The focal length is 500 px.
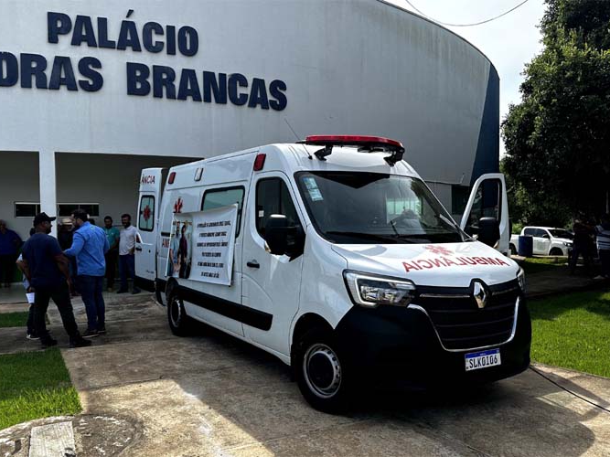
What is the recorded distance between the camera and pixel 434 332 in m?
3.71

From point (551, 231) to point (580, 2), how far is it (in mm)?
14728

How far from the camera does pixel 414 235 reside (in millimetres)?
4533

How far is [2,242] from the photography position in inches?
489

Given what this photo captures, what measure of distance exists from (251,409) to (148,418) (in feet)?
2.74

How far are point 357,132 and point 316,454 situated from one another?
11885 millimetres

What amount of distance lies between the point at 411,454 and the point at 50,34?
11025mm

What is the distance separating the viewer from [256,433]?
149 inches

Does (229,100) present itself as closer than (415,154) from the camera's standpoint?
Yes

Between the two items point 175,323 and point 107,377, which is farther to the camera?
point 175,323

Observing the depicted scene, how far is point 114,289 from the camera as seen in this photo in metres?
12.0

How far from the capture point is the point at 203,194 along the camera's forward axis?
635 centimetres

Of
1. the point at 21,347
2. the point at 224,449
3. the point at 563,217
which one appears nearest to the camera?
the point at 224,449

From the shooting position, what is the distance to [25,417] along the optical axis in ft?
13.3

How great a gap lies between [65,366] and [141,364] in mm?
800

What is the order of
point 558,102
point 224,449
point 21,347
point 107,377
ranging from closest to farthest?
point 224,449
point 107,377
point 21,347
point 558,102

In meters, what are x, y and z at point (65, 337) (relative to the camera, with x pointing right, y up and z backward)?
(-3.35, -1.53, -7.01)

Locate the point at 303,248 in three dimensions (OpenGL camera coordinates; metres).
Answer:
(-0.02, -0.17, -4.33)

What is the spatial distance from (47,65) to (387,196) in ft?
29.9

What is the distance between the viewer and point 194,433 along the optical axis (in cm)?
380

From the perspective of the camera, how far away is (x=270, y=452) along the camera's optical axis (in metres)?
3.47

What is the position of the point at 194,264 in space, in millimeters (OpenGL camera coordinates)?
(-1394, -455, -6323)

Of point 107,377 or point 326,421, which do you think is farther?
point 107,377
